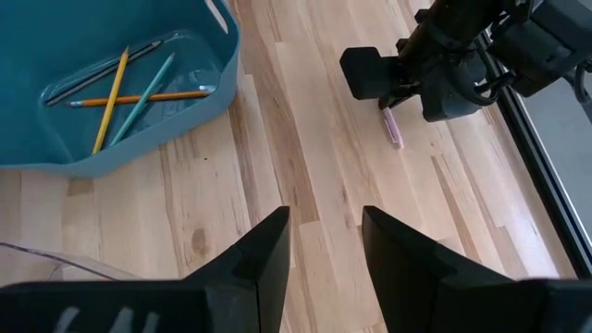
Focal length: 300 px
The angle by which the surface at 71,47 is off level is 83 degrees.
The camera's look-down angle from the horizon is 72 degrees.
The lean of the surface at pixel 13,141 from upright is 42 degrees.
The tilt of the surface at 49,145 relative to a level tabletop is 1 degree.
